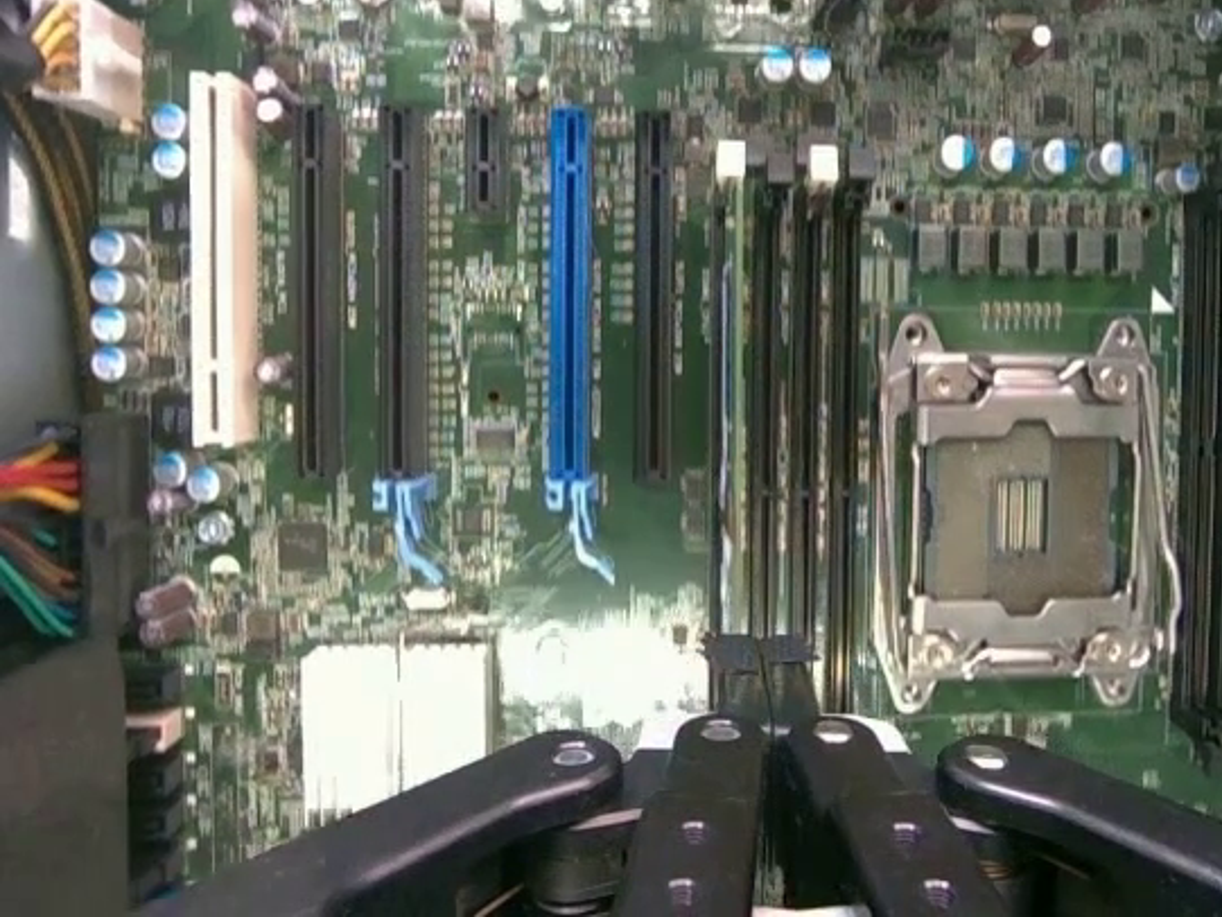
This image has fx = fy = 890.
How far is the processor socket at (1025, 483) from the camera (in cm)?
23.0
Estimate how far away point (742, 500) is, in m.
0.226
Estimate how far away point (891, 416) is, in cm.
22.8
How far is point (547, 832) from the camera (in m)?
0.093
